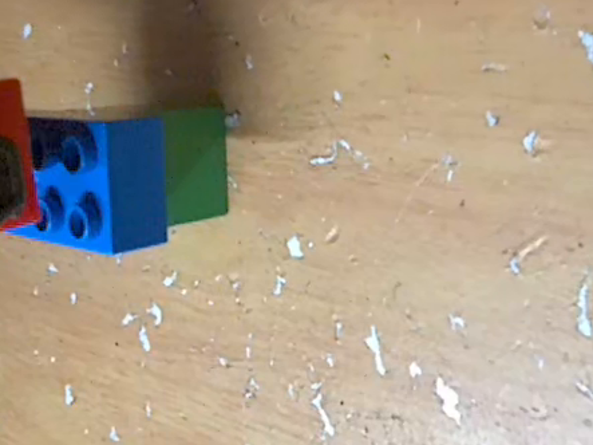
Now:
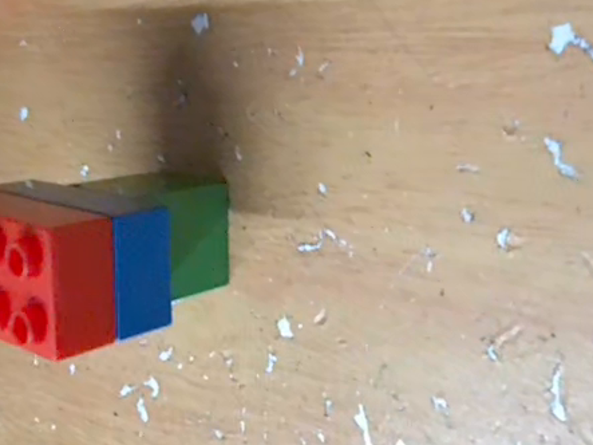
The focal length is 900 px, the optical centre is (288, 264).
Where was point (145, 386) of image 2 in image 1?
[148, 314]
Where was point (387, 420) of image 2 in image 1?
[400, 342]
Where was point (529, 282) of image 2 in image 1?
[557, 187]
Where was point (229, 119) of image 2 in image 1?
[240, 26]
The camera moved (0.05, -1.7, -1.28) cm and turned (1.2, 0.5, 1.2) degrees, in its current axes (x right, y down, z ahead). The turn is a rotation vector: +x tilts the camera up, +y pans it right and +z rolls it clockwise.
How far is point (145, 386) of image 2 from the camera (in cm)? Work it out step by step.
Match in image 1: (148, 314)
Lens distortion: small, but non-square pixels can throw off triangulation
Depth by eye ~ 32.2 cm
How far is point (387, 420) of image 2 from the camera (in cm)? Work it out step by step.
Match in image 1: (400, 342)
Lens distortion: small, but non-square pixels can throw off triangulation
Depth by eye ~ 25.3 cm
